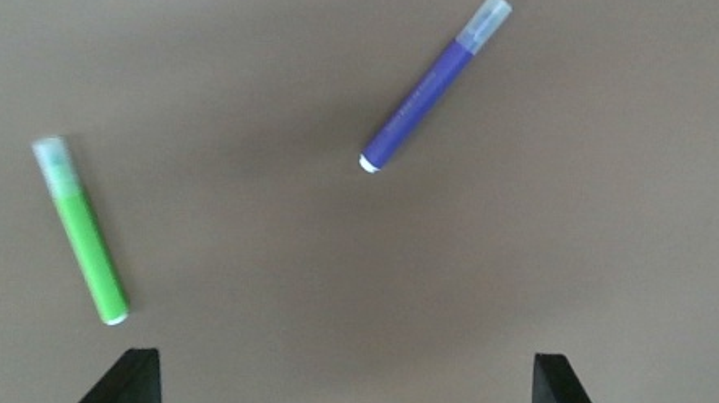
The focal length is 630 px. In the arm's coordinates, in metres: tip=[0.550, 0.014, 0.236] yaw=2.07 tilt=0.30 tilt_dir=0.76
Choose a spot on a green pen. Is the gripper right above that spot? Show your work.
Green pen: at (80, 231)
Spot straight below the gripper: (338, 90)
Error right in the picture ≈ -0.163 m
Error up in the picture ≈ -0.081 m
Picture right, in the arm's axes = (cos(yaw), sin(yaw)) = (cos(2.07), sin(2.07)) = (-0.479, 0.878)
Picture up, in the arm's axes = (-sin(yaw), cos(yaw)) = (-0.878, -0.479)
Move = error right × picture right + error up × picture up = -0.163 × (-0.479, 0.878) + (-0.081) × (-0.878, -0.479) = (0.149, -0.104) m
Goal = tip + move = (0.550, 0.014) + (0.149, -0.104) = (0.699, -0.090) m
Distance to move = √(0.149² + (-0.104)²) = 0.182 m
Lined up (within 0.02 m)? 0.182 ≥ 0.02, so no
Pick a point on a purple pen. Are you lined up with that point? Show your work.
Purple pen: at (431, 85)
Spot straight below the gripper: (338, 90)
Error right in the picture ≈ 0.056 m
Error up in the picture ≈ 0.002 m
Picture right, in the arm's axes = (cos(yaw), sin(yaw)) = (cos(2.07), sin(2.07)) = (-0.479, 0.878)
Picture up, in the arm's axes = (-sin(yaw), cos(yaw)) = (-0.878, -0.479)
Move = error right × picture right + error up × picture up = 0.056 × (-0.479, 0.878) + 0.002 × (-0.878, -0.479) = (-0.029, 0.048) m
Goal = tip + move = (0.550, 0.014) + (-0.029, 0.048) = (0.521, 0.062) m
Distance to move = √((-0.029)² + 0.048²) = 0.056 m
Lined up (within 0.02 m)? 0.056 ≥ 0.02, so no
